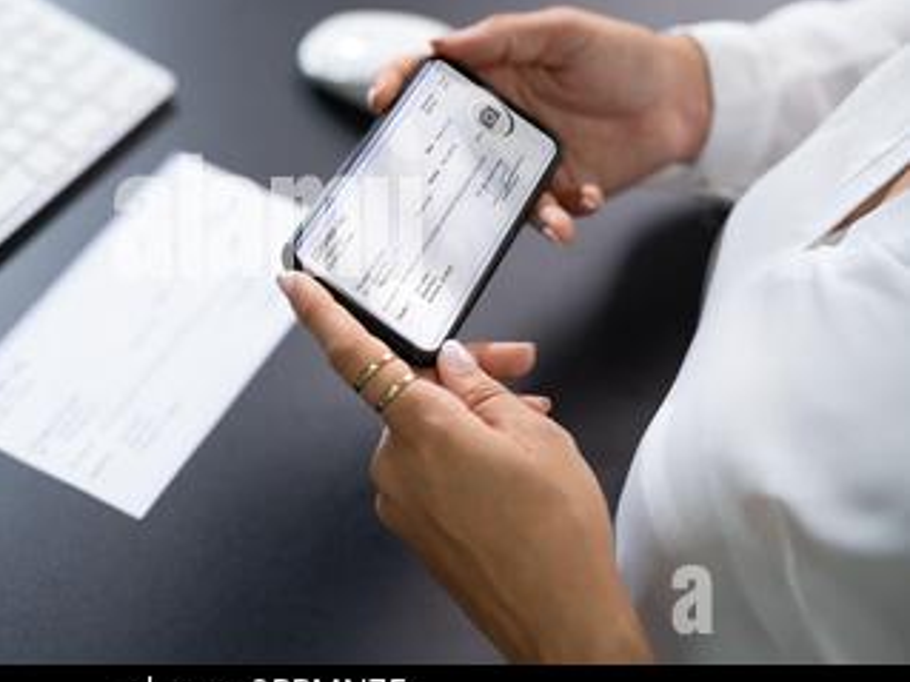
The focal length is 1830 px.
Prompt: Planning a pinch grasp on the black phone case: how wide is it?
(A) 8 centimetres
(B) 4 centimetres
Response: A

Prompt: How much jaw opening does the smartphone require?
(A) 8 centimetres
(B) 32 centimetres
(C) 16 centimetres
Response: A

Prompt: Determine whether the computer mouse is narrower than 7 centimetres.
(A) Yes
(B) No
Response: A

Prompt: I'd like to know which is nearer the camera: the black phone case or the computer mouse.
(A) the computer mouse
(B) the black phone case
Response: B

